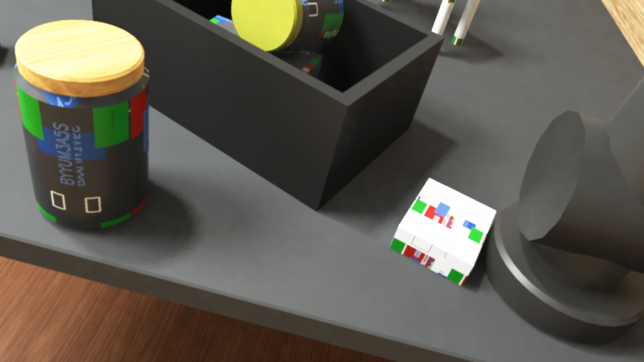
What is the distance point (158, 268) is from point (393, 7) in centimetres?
65.9

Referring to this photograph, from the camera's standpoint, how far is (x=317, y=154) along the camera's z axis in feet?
1.56

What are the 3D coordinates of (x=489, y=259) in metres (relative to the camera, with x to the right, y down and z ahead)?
(0.151, 0.071, 0.491)

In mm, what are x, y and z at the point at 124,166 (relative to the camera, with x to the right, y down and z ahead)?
(-148, -11, 410)

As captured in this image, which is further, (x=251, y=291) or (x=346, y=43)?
(x=346, y=43)

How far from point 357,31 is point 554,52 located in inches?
18.52

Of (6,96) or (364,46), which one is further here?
(364,46)

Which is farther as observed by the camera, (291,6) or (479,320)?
(291,6)

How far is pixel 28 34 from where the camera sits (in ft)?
1.22

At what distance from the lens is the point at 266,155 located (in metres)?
0.51

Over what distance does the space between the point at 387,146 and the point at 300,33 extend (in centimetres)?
16.1

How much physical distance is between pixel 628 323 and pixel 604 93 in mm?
508

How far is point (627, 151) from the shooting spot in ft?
1.25

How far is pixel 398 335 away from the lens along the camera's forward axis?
42.6 centimetres

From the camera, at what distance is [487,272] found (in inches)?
19.37

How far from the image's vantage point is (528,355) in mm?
439

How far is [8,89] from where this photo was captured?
54.7 cm
